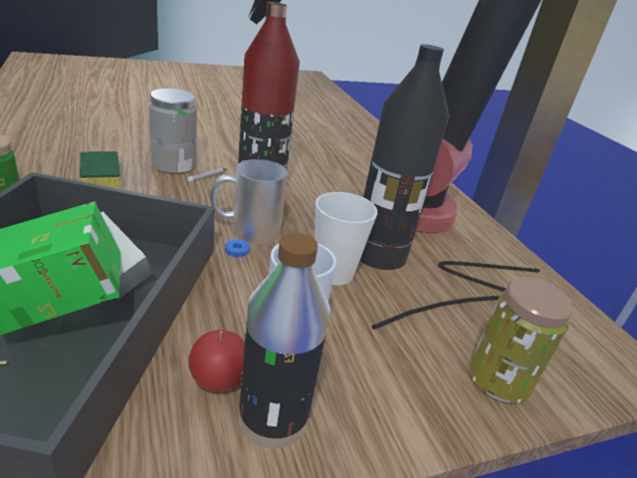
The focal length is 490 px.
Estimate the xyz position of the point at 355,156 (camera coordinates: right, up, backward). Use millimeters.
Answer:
(84, 184, -1089)

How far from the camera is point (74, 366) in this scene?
49.7cm

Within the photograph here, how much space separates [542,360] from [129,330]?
414 millimetres

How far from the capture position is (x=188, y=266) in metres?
0.594

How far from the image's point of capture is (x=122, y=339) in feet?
1.454

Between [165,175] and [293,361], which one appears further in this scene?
[165,175]

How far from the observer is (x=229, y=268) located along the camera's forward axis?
67.8cm

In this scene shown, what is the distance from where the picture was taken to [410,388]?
54.1 cm

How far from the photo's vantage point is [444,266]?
75.1 centimetres

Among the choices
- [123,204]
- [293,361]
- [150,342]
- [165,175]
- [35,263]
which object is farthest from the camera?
[165,175]

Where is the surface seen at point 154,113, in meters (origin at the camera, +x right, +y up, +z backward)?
(-0.280, 0.215, -0.831)

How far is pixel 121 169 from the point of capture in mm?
878

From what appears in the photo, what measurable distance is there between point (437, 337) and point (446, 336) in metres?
0.013

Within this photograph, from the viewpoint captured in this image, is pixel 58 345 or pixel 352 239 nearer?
pixel 58 345

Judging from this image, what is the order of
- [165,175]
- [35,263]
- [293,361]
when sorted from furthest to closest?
[165,175]
[35,263]
[293,361]

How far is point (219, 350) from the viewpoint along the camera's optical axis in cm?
47.4

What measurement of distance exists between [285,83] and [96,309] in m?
0.427

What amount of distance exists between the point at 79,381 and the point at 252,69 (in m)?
0.498

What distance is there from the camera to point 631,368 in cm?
62.2

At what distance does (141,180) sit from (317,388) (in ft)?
1.719

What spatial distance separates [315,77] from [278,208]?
1030mm

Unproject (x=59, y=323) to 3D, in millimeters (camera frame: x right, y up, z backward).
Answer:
(-290, -94, -544)
